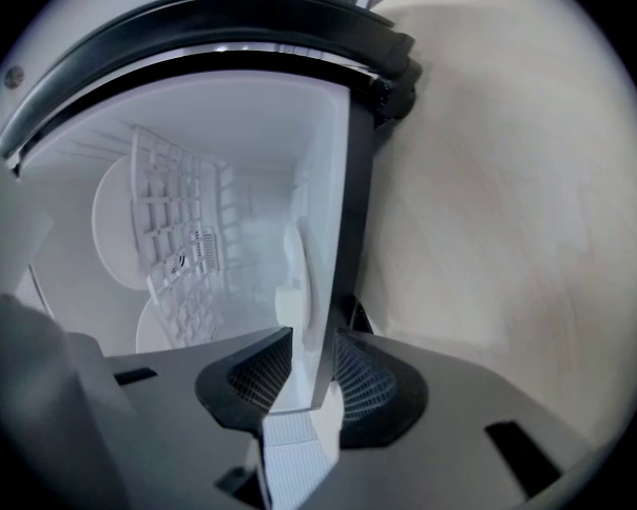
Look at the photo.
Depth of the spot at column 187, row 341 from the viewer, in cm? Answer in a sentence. The distance between the camera and the spot at column 187, row 341 comes out to 17.2 centimeters.
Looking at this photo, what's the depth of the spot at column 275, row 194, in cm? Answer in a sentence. The range from the camera to the spot at column 275, row 194 is 27.0 centimeters.
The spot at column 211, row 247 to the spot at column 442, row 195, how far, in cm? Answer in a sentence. As the crow flies, the spot at column 211, row 247 to the spot at column 442, row 195 is 34.2 centimeters.
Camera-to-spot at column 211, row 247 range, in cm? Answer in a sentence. The distance between the lens and the spot at column 211, row 247 is 27.3 centimeters.
